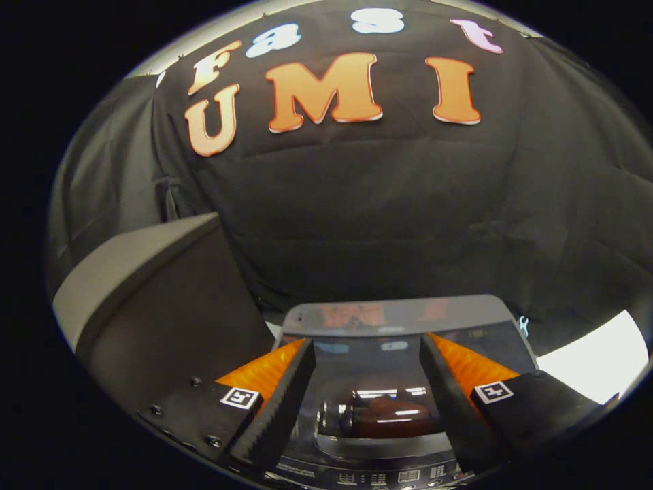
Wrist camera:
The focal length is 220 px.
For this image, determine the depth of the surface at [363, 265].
0.843 meters

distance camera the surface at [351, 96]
0.540 meters

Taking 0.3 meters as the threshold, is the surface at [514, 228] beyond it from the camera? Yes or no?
yes

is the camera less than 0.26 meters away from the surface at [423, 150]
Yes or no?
no

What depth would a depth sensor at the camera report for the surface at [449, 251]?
0.710 meters

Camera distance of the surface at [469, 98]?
0.430 meters

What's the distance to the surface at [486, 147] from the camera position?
0.495 meters

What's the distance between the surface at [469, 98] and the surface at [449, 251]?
0.626 meters

